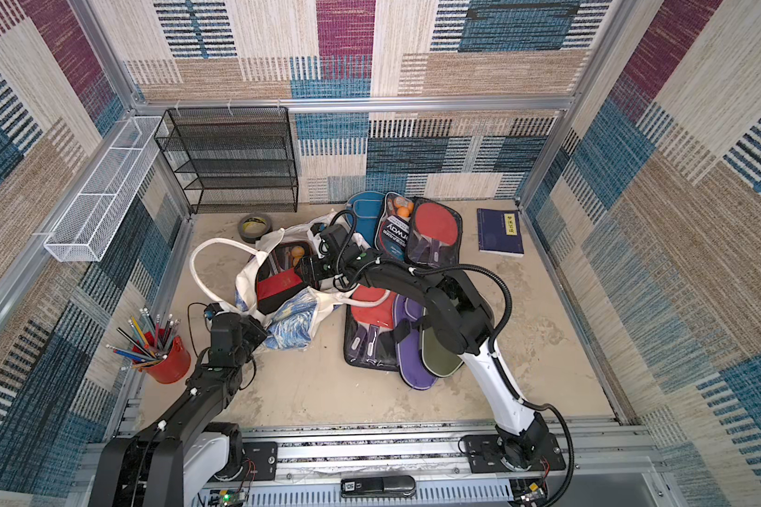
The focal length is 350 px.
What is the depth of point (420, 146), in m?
1.10
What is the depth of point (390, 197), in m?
1.16
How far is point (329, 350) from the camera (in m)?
0.91
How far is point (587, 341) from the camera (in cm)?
95.8
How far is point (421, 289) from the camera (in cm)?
63.2
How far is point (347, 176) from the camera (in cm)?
118.6
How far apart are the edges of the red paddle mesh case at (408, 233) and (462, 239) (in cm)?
18.0
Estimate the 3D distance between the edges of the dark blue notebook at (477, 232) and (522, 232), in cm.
14.3
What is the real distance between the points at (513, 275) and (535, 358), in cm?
24.8
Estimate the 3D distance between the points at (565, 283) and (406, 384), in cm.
60.7
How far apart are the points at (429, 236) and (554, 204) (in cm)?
40.4
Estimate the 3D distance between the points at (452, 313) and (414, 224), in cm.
53.4
